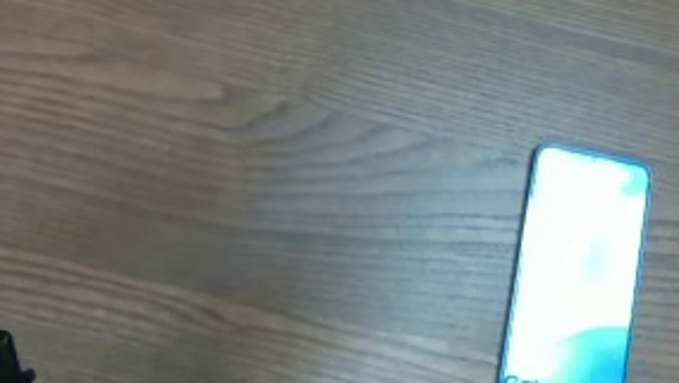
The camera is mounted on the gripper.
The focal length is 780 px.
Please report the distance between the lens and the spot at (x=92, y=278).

470 mm.

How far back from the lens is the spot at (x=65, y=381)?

465 mm.

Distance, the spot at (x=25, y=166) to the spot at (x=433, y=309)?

256 mm.

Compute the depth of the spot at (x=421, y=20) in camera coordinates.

489 mm.

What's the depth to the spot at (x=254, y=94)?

481 mm.

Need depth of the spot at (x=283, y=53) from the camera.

484 mm.

